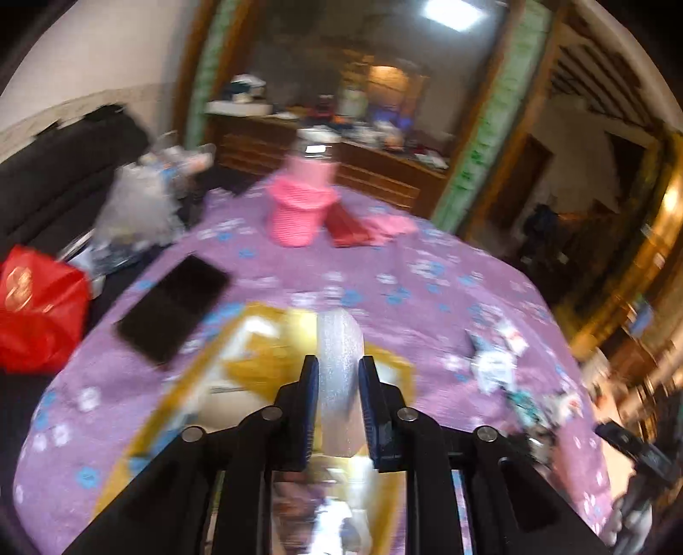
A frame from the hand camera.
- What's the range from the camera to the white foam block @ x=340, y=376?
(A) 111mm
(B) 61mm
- A
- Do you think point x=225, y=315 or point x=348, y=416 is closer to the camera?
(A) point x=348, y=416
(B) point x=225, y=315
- A
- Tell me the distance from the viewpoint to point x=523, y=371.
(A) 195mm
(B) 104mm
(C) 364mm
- C
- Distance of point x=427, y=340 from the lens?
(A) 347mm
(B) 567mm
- A
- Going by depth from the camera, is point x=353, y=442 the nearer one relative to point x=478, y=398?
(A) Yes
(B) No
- A
